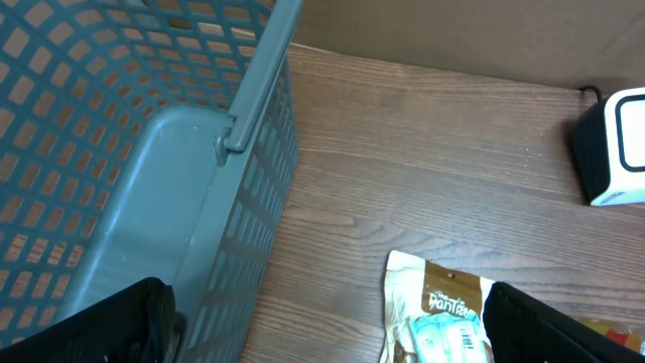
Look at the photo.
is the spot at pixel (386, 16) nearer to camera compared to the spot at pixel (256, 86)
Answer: No.
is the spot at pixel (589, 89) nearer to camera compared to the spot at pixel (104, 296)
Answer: No.
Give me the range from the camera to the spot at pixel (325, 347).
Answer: 38.9 cm.
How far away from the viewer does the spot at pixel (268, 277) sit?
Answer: 42.1 cm.
